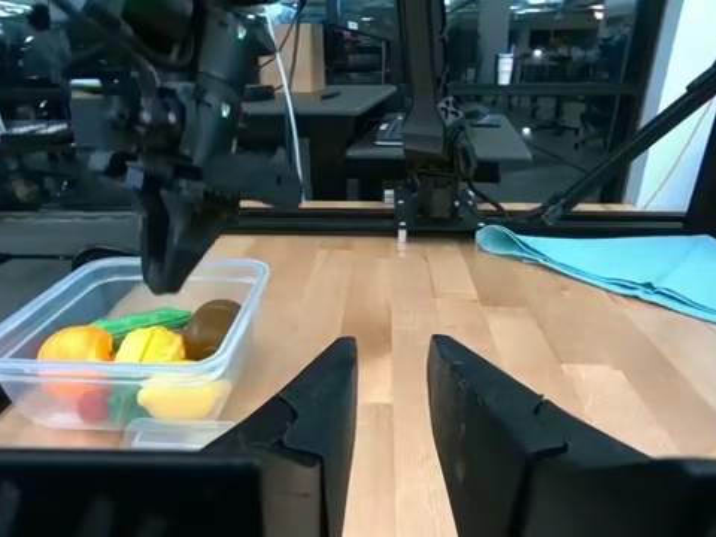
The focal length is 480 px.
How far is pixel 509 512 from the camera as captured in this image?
6.4 centimetres

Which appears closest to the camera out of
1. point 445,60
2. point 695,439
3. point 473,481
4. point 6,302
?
point 473,481

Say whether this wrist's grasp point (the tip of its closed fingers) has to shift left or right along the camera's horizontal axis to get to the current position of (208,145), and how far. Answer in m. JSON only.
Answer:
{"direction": "left", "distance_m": 0.111}

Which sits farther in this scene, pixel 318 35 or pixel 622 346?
pixel 318 35

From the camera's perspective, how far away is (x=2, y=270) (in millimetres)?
2545

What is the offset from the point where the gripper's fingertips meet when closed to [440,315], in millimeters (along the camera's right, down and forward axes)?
(73, 26, 368)

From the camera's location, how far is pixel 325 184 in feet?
3.292

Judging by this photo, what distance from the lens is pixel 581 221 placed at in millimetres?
673

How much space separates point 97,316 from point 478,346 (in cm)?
33.7

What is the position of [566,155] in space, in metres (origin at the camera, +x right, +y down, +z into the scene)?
(1.547, -0.837, 3.613)

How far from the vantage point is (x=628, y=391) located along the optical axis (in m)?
0.369

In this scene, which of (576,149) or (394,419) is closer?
(394,419)

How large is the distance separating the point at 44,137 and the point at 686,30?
3.202 meters

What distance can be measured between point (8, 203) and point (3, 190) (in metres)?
0.096

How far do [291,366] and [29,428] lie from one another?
0.622ft

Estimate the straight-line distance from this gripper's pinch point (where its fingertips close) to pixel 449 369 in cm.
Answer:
2.5

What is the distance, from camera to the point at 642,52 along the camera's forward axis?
308.2 centimetres

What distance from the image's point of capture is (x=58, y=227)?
125.42 inches

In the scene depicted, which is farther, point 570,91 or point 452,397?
point 570,91

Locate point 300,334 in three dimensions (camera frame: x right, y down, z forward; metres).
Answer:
(-0.053, 0.061, 0.444)

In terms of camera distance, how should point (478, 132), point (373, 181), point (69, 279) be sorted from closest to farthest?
point (69, 279) < point (373, 181) < point (478, 132)

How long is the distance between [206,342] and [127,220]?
3326mm

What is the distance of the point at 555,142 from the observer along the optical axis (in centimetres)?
359.6

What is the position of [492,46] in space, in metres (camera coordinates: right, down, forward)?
(0.954, -1.566, 3.429)

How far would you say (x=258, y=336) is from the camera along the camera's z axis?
44.1cm

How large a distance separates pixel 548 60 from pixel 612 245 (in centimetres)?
325.8

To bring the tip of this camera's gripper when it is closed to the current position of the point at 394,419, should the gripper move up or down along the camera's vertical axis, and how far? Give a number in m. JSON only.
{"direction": "down", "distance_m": 0.087}
